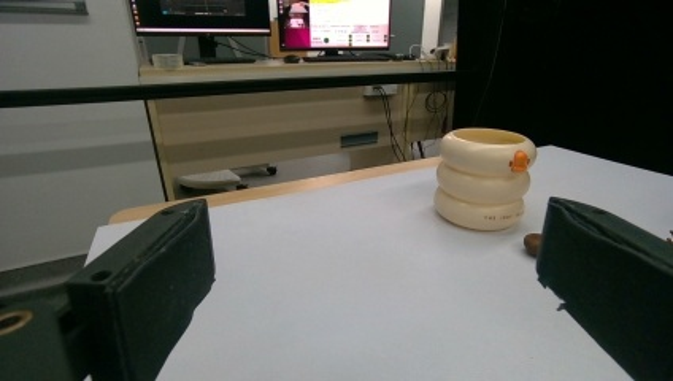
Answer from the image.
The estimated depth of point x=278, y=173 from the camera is 7.6 feet.
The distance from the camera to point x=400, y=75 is 4.4 feet.
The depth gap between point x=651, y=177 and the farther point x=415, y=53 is 4.5 feet.
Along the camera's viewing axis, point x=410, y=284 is 1.0 feet out.
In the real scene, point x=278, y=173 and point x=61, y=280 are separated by 4.2 feet, point to point.
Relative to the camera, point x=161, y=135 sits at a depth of 4.4 feet.
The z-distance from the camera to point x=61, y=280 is 4.3 feet.
